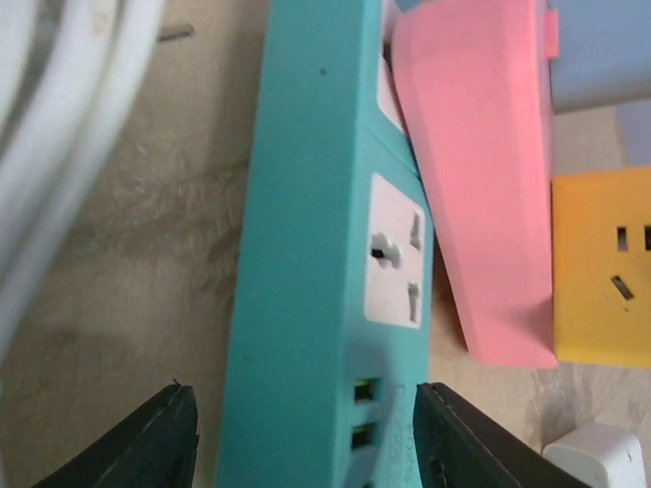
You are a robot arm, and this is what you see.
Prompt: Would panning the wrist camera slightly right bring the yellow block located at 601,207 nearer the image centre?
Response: yes

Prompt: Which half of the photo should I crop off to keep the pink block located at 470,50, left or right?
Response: left

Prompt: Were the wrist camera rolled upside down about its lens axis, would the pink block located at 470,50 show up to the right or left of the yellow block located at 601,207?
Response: right

